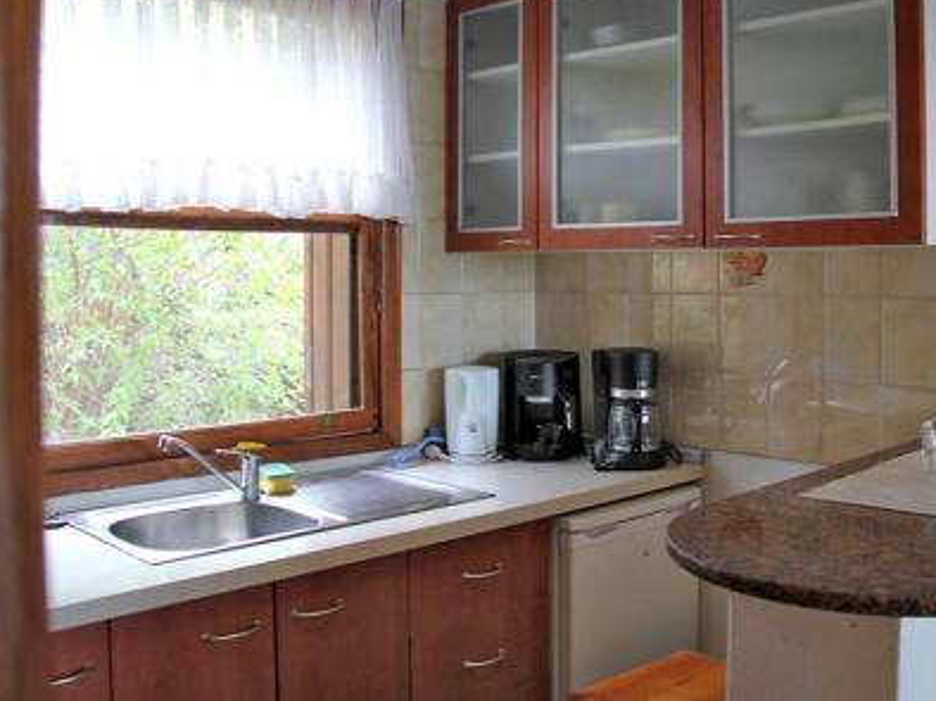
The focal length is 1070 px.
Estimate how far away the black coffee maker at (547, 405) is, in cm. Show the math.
Edges: (541, 349), (541, 460)
Real size ≈ 31.7 cm
Size in the image = 460 − 349 = 111 px
Distance from the camera = focal length × real size / size in the image = 1070 × 31.7 / 111 = 305.6 cm
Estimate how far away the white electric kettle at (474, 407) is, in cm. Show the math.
Edges: (471, 365), (471, 460)
Real size ≈ 27.2 cm
Size in the image = 460 − 365 = 95 px
Distance from the camera = focal length × real size / size in the image = 1070 × 27.2 / 95 = 306.4 cm
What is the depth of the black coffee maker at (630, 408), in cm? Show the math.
Edges: (635, 346), (635, 470)
Real size ≈ 33.8 cm
Size in the image = 470 − 346 = 124 px
Distance from the camera = focal length × real size / size in the image = 1070 × 33.8 / 124 = 291.7 cm
